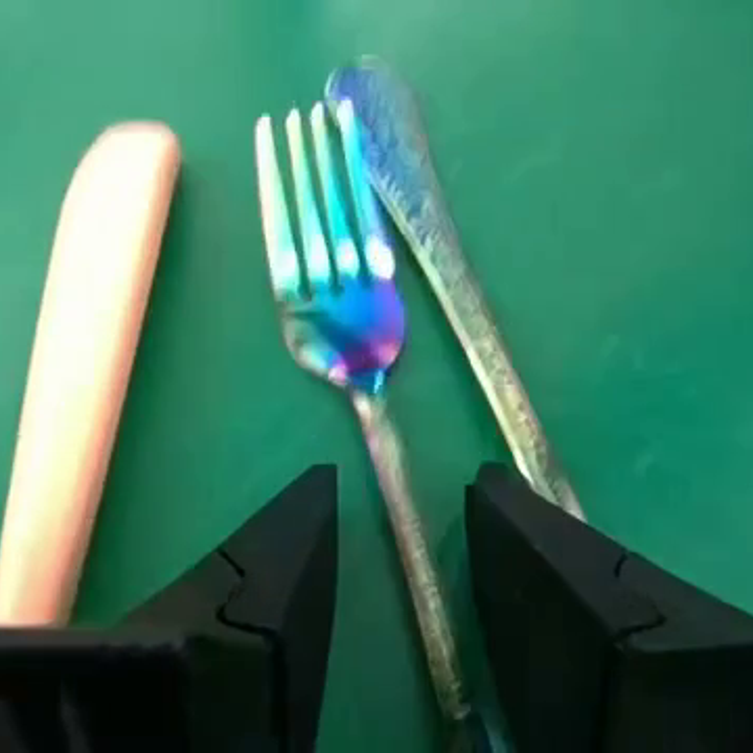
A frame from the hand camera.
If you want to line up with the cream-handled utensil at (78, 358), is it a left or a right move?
left
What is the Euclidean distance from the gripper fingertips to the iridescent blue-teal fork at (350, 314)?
0.032 metres
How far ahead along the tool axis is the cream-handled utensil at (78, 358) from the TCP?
0.007 metres
